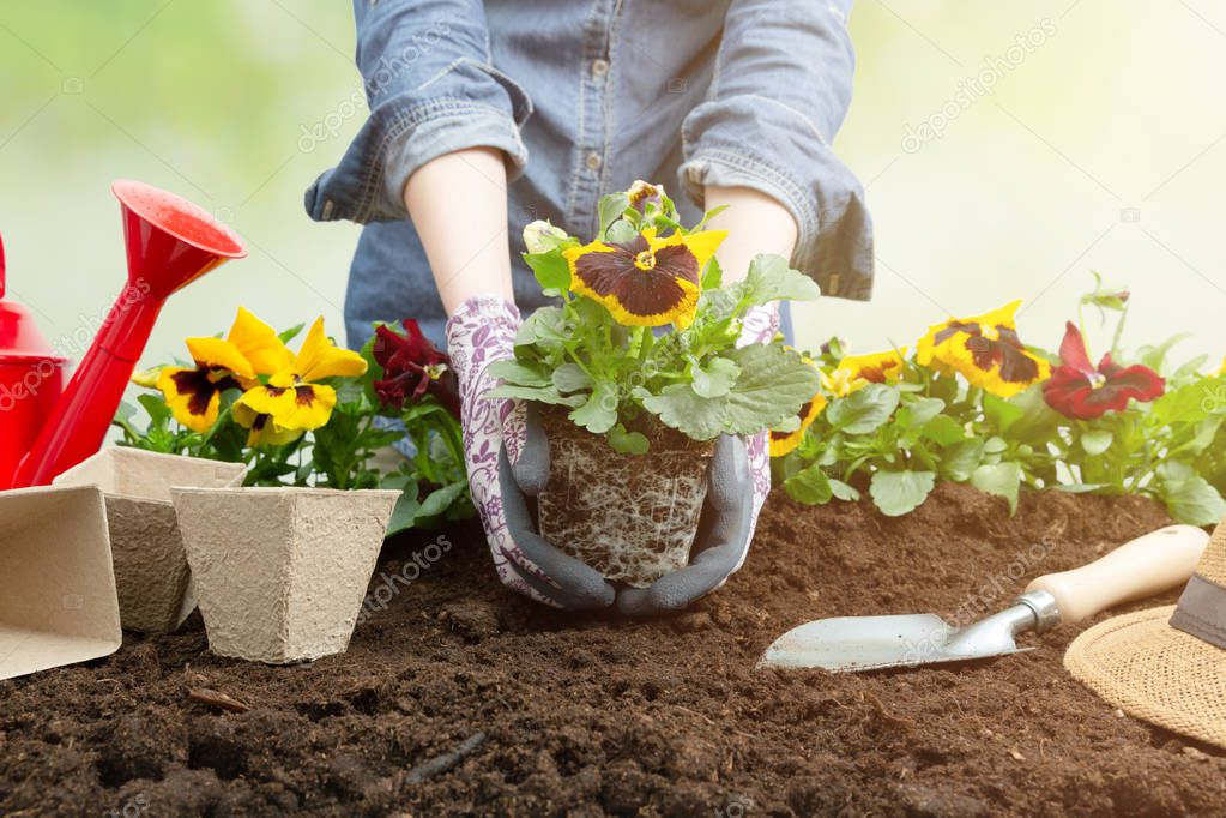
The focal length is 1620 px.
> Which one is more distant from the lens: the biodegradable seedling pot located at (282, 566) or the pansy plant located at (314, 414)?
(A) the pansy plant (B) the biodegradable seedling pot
A
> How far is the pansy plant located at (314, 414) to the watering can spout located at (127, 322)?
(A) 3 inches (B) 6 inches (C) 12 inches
B
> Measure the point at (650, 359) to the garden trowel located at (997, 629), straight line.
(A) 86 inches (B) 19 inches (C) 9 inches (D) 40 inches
C
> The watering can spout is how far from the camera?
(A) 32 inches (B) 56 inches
A
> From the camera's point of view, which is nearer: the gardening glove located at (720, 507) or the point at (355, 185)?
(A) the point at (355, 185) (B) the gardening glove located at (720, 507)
B
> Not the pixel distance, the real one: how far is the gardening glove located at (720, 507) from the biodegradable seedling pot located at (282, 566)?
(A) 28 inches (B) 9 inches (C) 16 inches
B
